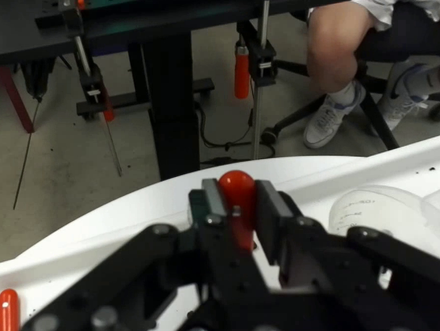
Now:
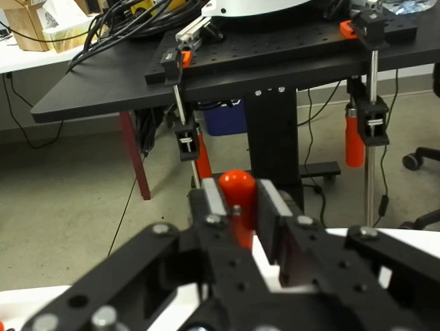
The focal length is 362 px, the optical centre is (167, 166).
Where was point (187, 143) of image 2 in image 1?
[94, 96]
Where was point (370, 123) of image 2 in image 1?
[261, 66]
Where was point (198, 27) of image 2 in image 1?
out of view
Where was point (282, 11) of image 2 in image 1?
out of view
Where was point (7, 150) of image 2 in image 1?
out of view
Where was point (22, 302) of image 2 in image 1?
out of view
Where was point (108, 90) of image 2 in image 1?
out of view
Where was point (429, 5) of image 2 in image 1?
out of view
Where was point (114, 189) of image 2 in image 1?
out of view
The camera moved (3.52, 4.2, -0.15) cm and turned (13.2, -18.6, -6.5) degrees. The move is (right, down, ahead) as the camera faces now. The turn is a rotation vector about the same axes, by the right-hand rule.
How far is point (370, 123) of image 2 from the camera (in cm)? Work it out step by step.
Same point in image 1: (261, 66)
Lens distortion: small
With the camera's turn undone = (261, 66) rotated by (-13.2, 18.6, 6.5) degrees = (405, 163)
Disparity in y = 163 − 123 = 40 px
Pixels from centre = 163 − 166 = -3 px
Depth = (focal length × move down − pixels from centre × move ahead) ÷ disparity = (362 × 4.2 − (-3) × (-0.15)) ÷ 40 = (1520.4 − 0.45) ÷ 40 = 1519.95 ÷ 40 = 38.0 cm
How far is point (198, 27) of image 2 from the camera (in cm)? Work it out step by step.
Same point in image 1: out of view, so can't triangulate
Depth ≈ 48.9 cm
